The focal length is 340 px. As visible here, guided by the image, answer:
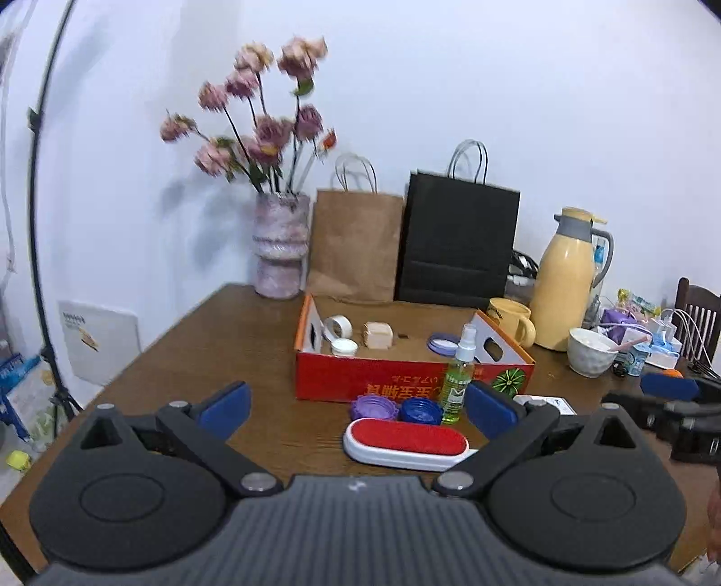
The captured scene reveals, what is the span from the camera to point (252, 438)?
0.335m

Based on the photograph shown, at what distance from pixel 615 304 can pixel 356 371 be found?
90.0 centimetres

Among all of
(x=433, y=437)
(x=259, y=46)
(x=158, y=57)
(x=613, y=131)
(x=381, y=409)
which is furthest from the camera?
(x=613, y=131)

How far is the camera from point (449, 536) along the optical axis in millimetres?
43

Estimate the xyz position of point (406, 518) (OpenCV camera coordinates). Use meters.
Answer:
(0.008, 0.037, 0.048)

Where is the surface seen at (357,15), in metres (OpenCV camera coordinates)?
(-0.003, -0.742, 0.642)

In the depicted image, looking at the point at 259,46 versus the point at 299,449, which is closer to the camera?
the point at 299,449

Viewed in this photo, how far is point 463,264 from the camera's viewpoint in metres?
0.737

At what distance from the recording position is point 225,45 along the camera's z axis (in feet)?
2.175

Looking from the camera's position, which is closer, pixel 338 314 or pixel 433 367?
pixel 433 367

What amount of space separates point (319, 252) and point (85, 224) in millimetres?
813

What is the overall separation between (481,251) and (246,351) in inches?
21.26

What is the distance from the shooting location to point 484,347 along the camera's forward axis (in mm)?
571

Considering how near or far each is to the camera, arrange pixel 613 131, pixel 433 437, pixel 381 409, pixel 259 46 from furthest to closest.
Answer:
pixel 613 131 > pixel 259 46 > pixel 381 409 > pixel 433 437

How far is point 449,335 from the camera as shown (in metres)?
0.646

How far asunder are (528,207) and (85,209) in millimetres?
1345

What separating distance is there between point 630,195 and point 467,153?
1.923 feet

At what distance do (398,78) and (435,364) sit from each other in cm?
69.8

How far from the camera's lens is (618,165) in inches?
29.18

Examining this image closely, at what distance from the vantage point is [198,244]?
0.841 m

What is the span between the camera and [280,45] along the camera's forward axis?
0.670m

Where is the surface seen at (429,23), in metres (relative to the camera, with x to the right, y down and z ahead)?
(0.187, -0.727, 0.645)

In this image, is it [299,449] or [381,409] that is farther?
[381,409]
